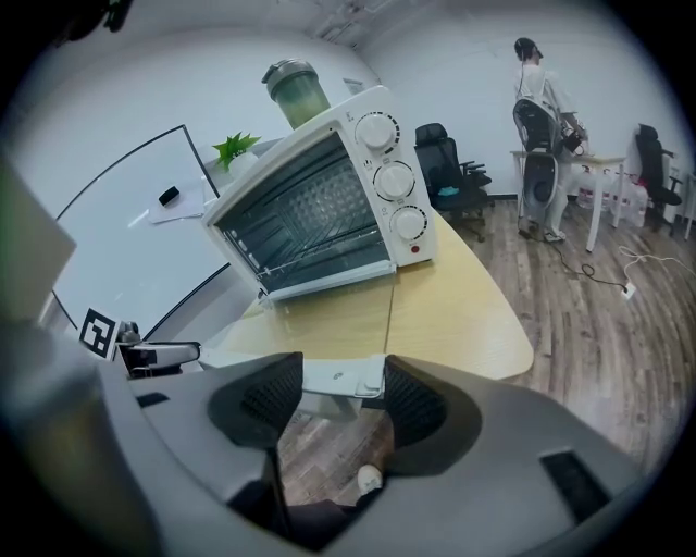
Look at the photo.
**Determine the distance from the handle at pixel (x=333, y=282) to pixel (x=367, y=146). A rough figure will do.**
23 cm

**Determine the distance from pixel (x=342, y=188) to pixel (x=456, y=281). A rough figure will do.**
38 cm

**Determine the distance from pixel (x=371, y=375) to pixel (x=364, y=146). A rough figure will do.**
23 cm

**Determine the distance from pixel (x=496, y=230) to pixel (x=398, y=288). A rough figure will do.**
208 cm

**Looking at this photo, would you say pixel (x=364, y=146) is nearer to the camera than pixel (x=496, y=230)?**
yes

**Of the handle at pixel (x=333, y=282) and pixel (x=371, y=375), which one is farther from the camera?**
the handle at pixel (x=333, y=282)

